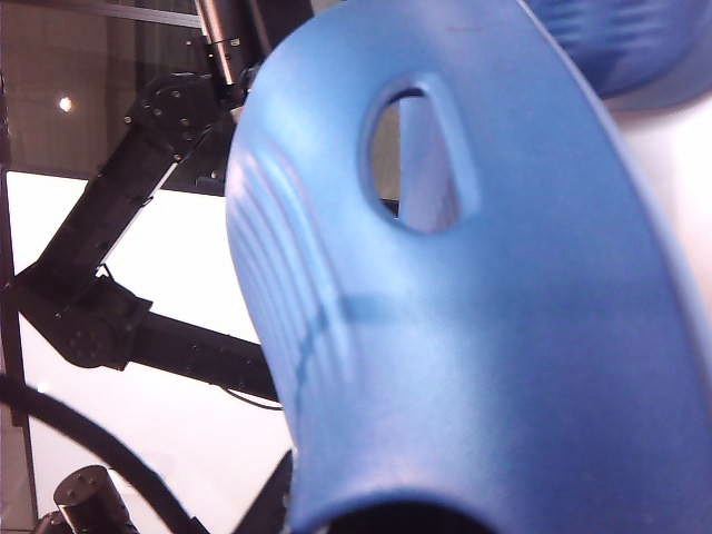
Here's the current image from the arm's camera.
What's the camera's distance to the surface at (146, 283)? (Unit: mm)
~1110 millimetres
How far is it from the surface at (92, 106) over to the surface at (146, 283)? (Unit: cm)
~294.0 centimetres
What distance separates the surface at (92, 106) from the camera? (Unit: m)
~3.462 metres
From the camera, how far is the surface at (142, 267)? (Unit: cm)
~110.4 centimetres
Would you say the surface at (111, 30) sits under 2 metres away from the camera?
nope
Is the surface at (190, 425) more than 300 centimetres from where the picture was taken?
nope
